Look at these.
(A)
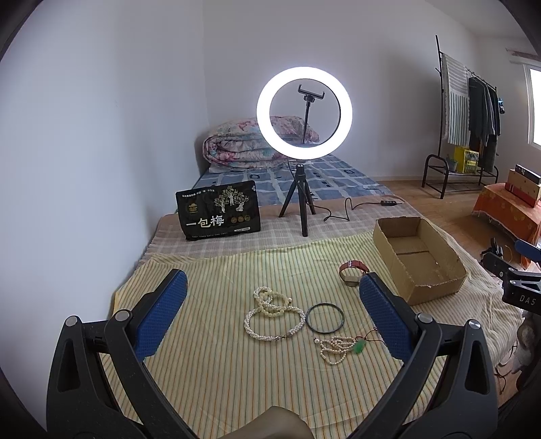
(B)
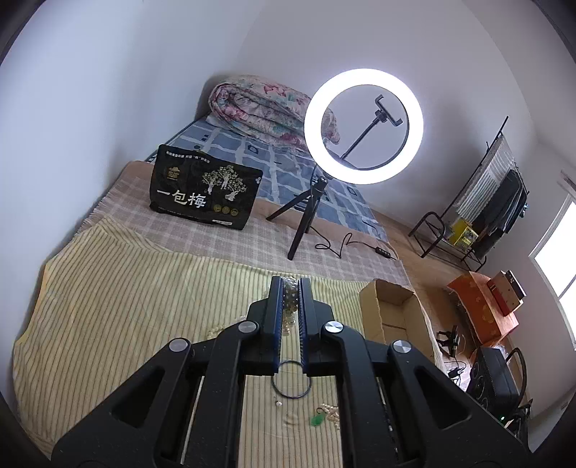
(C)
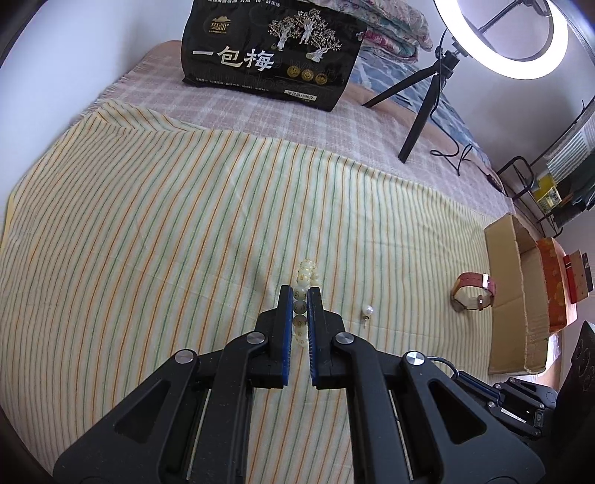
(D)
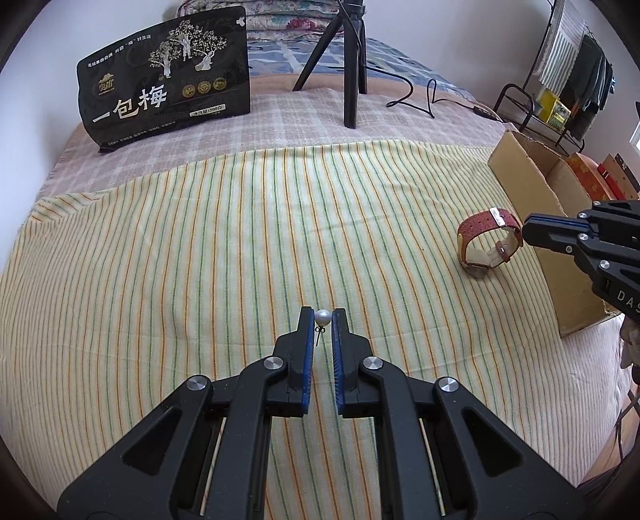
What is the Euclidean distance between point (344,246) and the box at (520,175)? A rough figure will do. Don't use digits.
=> twenty-three centimetres
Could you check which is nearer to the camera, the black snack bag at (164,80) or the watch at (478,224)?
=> the watch
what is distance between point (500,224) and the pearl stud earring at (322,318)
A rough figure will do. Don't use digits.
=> fourteen centimetres
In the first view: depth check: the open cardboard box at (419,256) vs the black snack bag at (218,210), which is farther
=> the black snack bag
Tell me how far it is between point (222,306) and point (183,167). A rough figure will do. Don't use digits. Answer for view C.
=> thirteen centimetres
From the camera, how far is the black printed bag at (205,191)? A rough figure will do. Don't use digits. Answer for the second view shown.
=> forty-five centimetres
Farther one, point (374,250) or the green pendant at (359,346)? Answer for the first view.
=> point (374,250)
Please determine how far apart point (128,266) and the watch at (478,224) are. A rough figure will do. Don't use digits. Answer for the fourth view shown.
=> twenty-six centimetres
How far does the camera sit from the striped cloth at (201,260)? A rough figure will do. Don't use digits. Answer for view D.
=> fifteen centimetres
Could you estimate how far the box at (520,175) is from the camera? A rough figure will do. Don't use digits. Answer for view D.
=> twenty-one centimetres
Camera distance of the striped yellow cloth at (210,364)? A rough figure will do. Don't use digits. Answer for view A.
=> twenty-six centimetres
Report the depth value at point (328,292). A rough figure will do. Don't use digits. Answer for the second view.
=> forty-nine centimetres
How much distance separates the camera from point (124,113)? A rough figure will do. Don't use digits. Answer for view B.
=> thirty-four centimetres
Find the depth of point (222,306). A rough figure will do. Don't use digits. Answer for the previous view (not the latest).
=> fifteen centimetres
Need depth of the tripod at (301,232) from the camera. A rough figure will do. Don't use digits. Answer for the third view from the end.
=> fifty-three centimetres
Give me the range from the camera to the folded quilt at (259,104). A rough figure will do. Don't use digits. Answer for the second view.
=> one hundred centimetres
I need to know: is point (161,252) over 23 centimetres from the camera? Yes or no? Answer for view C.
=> no
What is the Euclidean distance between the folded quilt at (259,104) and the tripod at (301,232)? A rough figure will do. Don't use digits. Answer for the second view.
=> eighty-one centimetres
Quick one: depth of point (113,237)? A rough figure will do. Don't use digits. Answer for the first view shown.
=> forty centimetres
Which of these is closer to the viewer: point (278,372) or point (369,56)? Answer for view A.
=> point (278,372)
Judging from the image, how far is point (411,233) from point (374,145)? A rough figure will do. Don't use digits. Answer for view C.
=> fifteen centimetres
